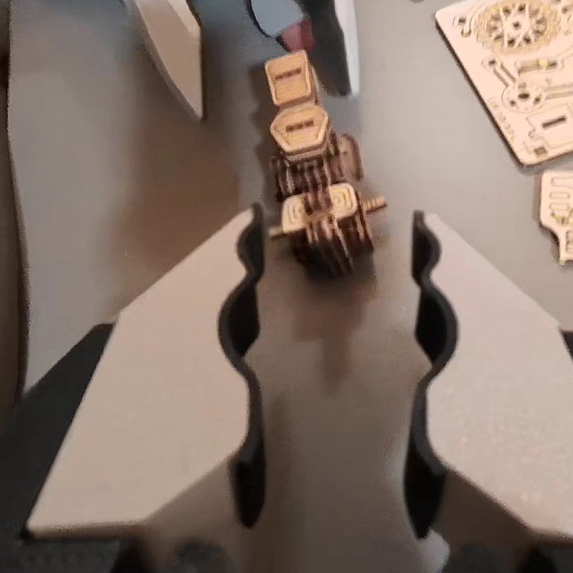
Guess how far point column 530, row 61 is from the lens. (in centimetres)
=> Measured from the camera, point column 530, row 61 is 20.1 centimeters away.
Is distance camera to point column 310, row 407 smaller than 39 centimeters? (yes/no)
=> yes
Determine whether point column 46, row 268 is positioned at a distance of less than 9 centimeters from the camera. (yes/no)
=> no
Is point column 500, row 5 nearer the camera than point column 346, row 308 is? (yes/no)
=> no
